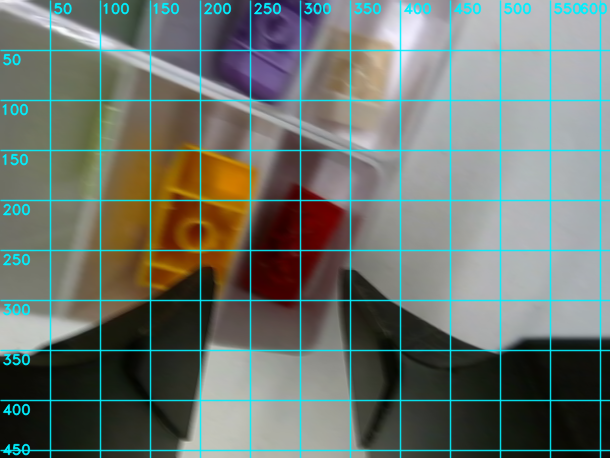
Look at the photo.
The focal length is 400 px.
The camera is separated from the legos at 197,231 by 6.1in.
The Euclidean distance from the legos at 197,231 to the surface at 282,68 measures 3.5in.
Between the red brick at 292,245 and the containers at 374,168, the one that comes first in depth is the containers.
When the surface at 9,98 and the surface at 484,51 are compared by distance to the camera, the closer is the surface at 9,98.
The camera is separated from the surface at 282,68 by 7.4in.
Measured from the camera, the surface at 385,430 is 3.0in away.
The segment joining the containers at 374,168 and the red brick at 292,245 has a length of 2.7in.
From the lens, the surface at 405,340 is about 3.2in away.
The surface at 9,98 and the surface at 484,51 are 9.2in apart.
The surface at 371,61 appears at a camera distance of 8.5in.
